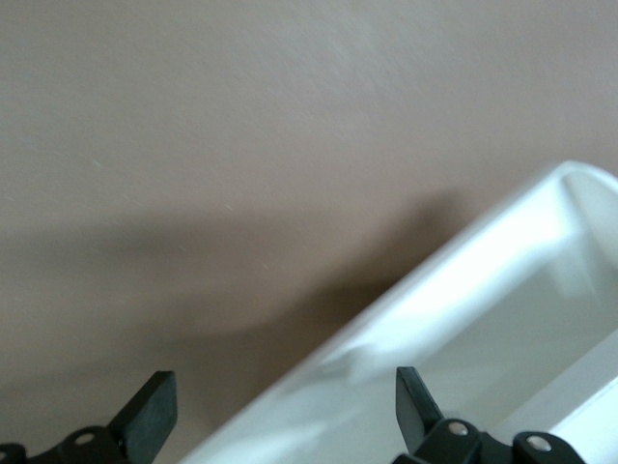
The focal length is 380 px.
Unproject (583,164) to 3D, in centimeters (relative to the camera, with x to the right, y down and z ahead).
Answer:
(19.0, -5.0, 25.9)

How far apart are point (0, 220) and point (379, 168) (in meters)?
0.225

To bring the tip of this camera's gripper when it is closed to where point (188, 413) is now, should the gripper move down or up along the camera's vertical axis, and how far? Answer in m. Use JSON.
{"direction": "down", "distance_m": 0.062}

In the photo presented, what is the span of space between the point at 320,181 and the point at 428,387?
0.136 metres

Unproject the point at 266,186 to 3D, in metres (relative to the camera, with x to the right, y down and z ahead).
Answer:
(-0.028, -0.031, 0.231)

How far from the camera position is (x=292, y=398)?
0.593ft

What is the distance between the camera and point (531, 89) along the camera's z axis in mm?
240

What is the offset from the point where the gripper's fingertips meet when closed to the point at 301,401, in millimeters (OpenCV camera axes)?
(5, 19, 19)

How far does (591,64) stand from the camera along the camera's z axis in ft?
0.795

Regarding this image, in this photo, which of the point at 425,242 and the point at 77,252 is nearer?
the point at 77,252

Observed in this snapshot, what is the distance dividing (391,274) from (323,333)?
63mm

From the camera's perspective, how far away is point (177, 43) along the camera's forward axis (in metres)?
0.204

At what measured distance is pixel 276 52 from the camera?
0.213m

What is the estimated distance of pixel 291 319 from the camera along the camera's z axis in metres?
0.255

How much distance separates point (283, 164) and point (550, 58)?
0.605 ft

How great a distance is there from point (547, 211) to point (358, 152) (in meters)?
0.111

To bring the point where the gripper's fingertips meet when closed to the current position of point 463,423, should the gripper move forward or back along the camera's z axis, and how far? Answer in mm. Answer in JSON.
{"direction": "back", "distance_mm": 59}

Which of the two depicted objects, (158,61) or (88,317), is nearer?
(158,61)

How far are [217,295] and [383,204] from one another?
4.85 inches

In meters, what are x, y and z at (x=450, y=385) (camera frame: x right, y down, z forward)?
(0.078, 0.083, 0.208)

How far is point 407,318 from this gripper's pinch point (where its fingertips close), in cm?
7.1

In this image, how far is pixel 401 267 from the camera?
257 mm

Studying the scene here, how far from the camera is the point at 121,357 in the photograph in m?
0.243

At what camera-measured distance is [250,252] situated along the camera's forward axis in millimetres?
239
